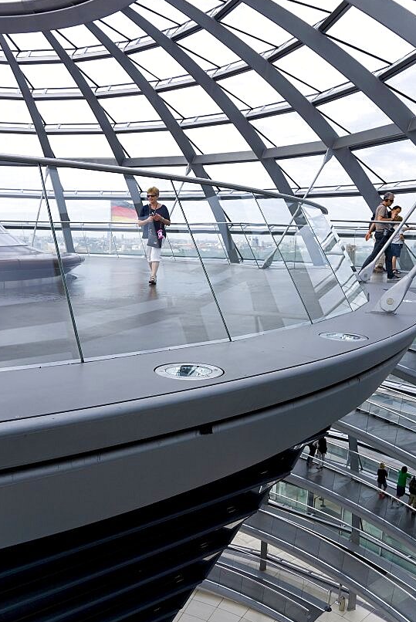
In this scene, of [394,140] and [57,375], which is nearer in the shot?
[57,375]

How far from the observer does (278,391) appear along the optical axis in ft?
12.3

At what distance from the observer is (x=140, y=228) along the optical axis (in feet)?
17.2

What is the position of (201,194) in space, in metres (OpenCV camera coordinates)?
(-0.07, -1.16, 5.52)

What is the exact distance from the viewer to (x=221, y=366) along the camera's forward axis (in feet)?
12.8

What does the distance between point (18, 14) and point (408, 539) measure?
19530 millimetres

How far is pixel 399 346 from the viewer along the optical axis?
5.59 meters

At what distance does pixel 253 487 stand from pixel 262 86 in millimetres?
17965

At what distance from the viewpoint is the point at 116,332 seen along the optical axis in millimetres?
4337

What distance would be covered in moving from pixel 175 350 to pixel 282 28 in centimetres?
1402

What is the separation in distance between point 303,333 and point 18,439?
128 inches

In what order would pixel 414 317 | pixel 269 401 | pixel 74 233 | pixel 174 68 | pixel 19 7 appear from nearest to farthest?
pixel 269 401
pixel 74 233
pixel 414 317
pixel 19 7
pixel 174 68

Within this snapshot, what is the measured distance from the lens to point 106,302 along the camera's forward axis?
15.2 ft

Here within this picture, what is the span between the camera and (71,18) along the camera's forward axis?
1764 cm

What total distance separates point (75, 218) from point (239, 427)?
213 cm

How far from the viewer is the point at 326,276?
6948 millimetres

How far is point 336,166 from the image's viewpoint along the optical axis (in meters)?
21.4

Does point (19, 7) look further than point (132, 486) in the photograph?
Yes

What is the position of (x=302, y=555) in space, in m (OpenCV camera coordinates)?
(2.91, 7.54, 17.48)

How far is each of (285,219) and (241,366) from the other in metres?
3.26

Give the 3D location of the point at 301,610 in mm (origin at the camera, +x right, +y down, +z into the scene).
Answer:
(2884, 9239, 17538)

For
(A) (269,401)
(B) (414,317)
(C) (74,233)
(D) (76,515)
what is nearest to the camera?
(D) (76,515)

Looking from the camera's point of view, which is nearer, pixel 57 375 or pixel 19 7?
pixel 57 375
